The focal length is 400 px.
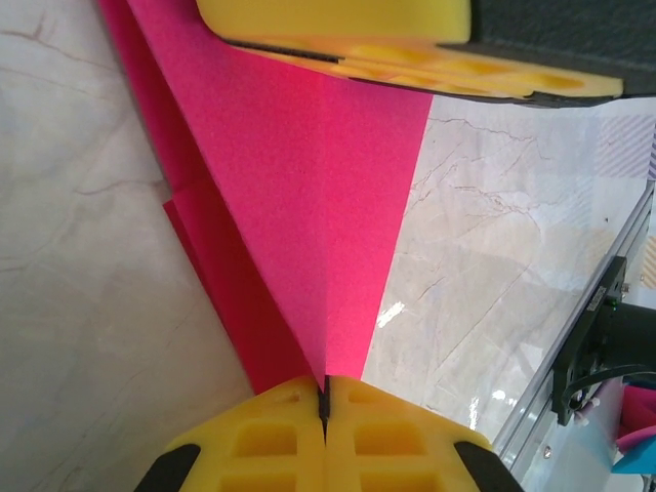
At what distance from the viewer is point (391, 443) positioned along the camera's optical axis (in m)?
0.072

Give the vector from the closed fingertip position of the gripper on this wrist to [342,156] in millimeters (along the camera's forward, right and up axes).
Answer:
(9, 4, 58)

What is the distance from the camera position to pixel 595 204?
320 millimetres

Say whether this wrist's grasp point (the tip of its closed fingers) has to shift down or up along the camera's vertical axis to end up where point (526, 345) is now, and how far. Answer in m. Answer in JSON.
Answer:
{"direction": "down", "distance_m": 0.026}

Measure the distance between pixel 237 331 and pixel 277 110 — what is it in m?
0.047

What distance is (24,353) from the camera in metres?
0.061

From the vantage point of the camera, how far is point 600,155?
1.007 ft

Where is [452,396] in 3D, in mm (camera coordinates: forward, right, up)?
(180, 59, -67)

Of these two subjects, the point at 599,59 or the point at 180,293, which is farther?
the point at 180,293

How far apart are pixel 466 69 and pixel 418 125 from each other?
0.222 ft

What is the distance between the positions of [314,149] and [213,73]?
2.7 centimetres

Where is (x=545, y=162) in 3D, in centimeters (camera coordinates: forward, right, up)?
(21.9, 12.3, 4.7)

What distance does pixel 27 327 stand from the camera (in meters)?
0.061

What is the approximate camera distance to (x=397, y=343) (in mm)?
139

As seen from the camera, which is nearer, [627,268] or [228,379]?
[228,379]

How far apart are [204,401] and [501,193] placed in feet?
0.506

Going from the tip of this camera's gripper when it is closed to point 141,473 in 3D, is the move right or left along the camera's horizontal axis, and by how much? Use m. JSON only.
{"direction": "left", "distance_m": 0.036}

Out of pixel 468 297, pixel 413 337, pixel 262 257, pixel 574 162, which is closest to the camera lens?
pixel 262 257

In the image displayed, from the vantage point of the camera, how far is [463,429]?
0.222 ft

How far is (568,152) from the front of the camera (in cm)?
24.6

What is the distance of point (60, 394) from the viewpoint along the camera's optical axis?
65 mm

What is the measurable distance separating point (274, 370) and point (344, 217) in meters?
0.042

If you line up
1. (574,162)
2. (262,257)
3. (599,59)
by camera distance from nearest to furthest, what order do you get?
(599,59), (262,257), (574,162)

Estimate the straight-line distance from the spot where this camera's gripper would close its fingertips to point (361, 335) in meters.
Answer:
0.029

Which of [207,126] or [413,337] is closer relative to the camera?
[207,126]

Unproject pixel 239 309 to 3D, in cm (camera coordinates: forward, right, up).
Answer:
(8.5, -1.7, -1.3)

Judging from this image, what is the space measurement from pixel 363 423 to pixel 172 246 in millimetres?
47
